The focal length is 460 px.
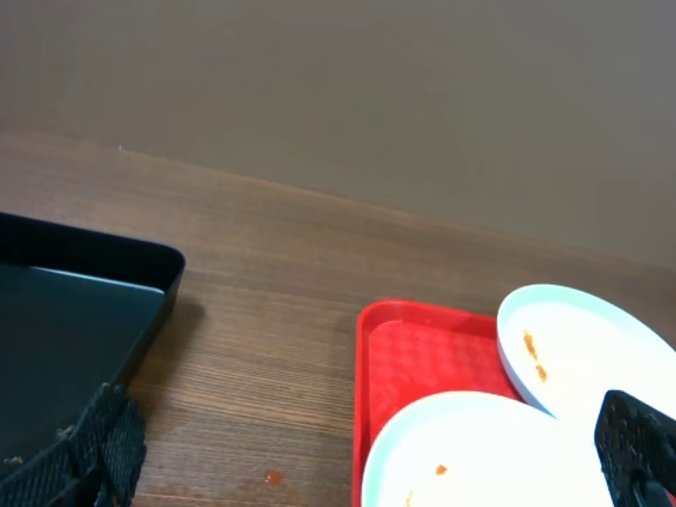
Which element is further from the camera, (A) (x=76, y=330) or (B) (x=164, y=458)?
(A) (x=76, y=330)

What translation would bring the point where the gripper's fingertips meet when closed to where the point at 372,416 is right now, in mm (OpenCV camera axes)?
(18, 77, 215)

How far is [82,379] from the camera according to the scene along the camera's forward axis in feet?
0.959

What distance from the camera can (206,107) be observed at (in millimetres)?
564

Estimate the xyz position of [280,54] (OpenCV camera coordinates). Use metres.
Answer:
(-0.064, -0.227, 0.526)

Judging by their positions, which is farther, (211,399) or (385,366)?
(385,366)

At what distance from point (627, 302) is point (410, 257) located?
0.922 ft

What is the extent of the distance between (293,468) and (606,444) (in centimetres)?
21.8

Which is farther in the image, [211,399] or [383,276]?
[383,276]

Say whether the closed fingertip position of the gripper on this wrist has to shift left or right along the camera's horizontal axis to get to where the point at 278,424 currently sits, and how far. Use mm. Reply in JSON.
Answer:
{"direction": "left", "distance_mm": 43}

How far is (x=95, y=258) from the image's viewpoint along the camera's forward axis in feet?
1.210

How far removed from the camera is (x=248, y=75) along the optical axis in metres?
0.541

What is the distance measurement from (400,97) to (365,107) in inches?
1.71

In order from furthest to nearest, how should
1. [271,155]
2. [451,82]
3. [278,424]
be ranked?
[271,155]
[451,82]
[278,424]

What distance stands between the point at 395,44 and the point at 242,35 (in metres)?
0.171

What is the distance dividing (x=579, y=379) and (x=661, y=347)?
0.092 metres

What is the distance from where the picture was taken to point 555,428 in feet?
1.014

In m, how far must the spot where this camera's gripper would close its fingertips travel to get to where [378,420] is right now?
0.229

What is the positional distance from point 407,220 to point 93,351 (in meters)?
0.394

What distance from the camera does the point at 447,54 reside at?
511 mm

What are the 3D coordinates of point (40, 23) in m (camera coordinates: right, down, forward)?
(-0.331, -0.257, 0.529)

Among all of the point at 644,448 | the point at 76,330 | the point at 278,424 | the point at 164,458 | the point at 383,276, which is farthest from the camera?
the point at 383,276

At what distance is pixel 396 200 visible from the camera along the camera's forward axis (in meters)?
0.609

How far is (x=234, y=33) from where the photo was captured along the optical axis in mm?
519

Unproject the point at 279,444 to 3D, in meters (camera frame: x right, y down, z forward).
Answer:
(-0.035, 0.117, 0.282)

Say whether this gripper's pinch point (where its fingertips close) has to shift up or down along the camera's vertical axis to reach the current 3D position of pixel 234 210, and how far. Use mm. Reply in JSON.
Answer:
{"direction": "up", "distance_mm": 82}

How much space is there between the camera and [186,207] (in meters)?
0.501
